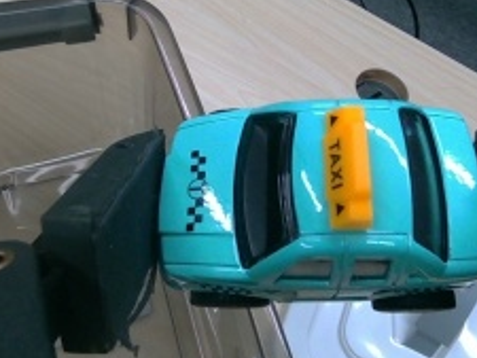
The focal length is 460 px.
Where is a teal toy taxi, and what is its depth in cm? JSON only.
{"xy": [325, 198], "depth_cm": 7.6}
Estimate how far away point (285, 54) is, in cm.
41.8
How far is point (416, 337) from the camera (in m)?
0.287
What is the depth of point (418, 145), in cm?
8.4
